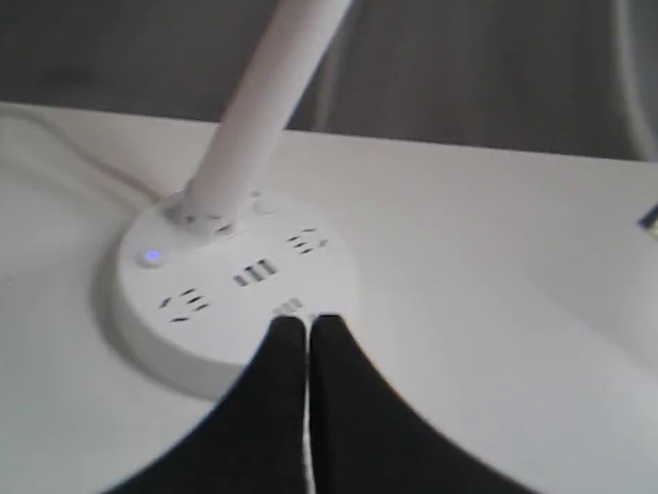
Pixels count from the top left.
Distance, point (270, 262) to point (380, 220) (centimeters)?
Approximately 13.7 cm.

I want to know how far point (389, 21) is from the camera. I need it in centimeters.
That's 122.3 cm.

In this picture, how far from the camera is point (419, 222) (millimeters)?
The camera is 510 mm from point (419, 222).

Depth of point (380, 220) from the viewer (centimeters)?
Roughly 49.8 cm from the viewpoint.

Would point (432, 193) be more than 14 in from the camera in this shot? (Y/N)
Y.

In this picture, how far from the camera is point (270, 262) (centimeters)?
Point (270, 262) sits about 38.8 cm away.

